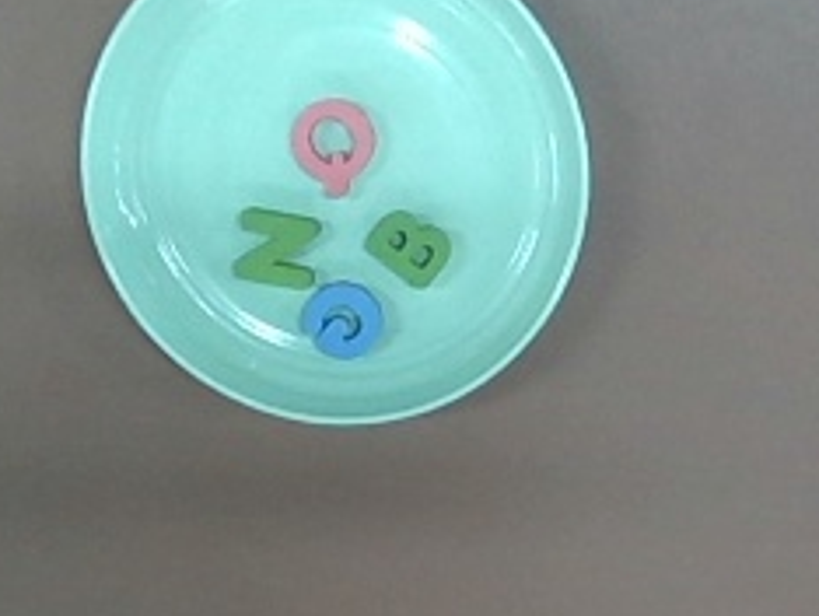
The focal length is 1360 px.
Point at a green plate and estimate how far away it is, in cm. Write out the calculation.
Location: (495, 89)
Edges: (82, 168), (589, 168)
Apparent size = 589 - 82 = 507 px
True size ≈ 19.7 cm
Distance = focal length * true size / apparent size = 1360 * 19.7 / 507 = 52.8 cm
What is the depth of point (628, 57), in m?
0.541
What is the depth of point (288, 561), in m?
0.605
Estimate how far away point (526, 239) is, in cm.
55.3
